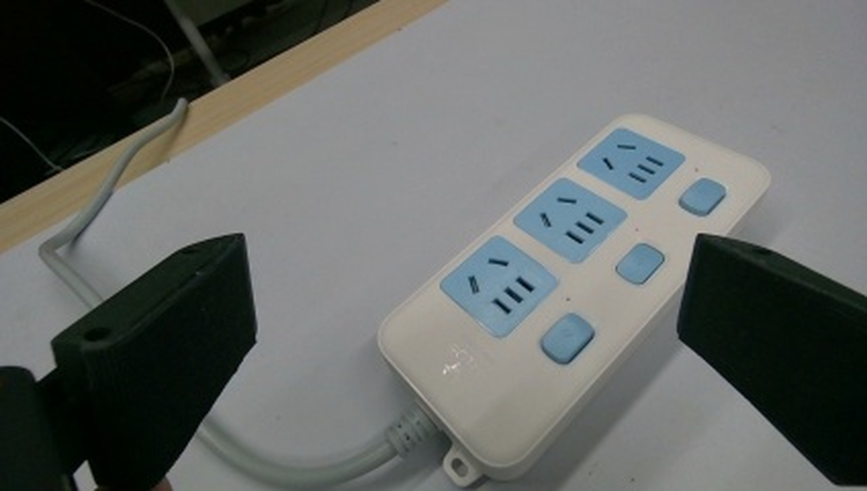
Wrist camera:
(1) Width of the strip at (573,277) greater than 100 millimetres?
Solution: No
